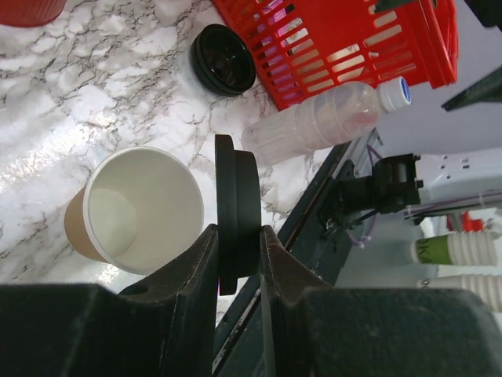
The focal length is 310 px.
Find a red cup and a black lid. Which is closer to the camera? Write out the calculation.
Red cup: at (23, 13), depth ≈ 24.2 cm
Black lid: at (222, 59), depth ≈ 39.6 cm
Comparison: 24.2 < 39.6
Answer: red cup
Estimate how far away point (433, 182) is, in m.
0.466
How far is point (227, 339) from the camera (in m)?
0.354
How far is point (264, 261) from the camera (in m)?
0.095
